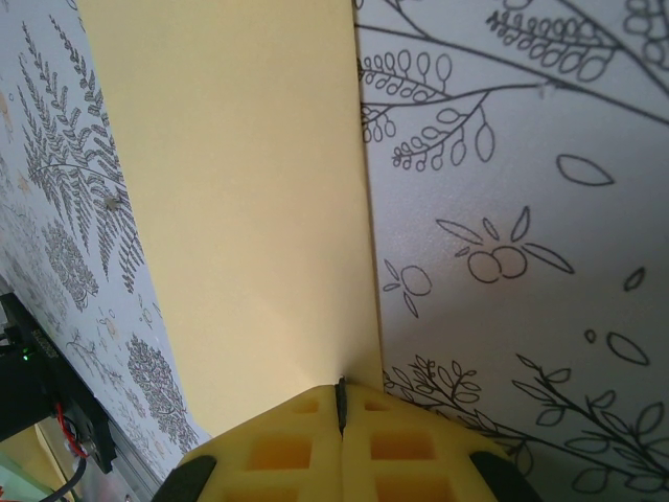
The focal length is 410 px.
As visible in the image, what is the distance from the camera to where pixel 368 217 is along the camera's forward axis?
0.238ft

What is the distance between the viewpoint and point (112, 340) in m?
0.211

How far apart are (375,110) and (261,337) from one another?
69mm

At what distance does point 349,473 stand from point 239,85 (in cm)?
7.4

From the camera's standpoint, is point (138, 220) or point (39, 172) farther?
point (39, 172)

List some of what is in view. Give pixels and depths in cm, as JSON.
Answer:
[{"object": "sheet", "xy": [231, 200], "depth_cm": 9.8}]

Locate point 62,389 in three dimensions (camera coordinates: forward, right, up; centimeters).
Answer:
(31.8, -21.7, -10.9)

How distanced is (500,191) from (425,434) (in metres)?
0.043

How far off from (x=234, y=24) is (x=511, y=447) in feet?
0.301

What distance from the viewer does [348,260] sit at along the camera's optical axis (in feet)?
0.261

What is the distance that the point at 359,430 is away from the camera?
7.1cm

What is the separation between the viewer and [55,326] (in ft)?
0.986

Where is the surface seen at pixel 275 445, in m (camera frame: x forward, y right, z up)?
(0.072, -0.011, -0.035)

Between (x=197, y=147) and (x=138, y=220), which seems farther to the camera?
(x=138, y=220)

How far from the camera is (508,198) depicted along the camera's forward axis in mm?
56

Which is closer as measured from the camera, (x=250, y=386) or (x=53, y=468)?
(x=250, y=386)

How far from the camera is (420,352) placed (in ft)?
0.246

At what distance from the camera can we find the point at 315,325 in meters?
0.093
